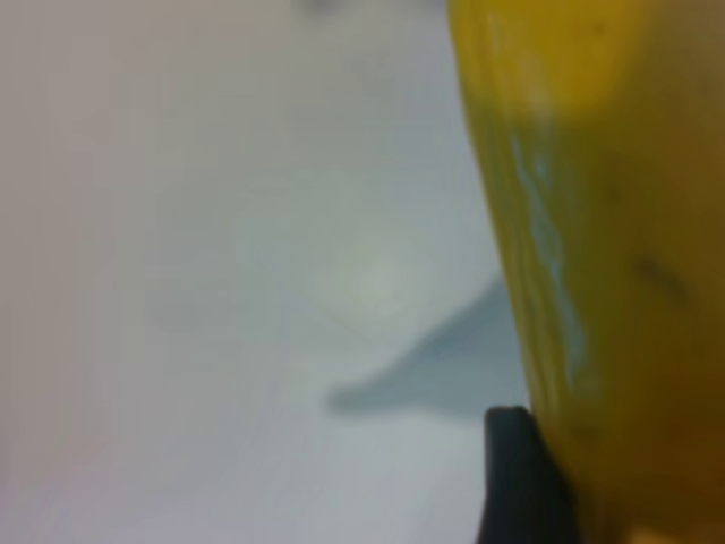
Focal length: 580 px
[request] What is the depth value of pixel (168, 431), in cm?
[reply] 22.8 cm.
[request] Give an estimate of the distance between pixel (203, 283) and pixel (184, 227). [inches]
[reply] 0.8 in.
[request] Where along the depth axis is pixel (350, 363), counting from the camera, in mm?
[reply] 211 mm.
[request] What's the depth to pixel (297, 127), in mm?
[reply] 185 mm.
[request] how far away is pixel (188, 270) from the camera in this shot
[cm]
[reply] 20.4 cm.
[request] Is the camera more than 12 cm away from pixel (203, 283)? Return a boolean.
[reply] True
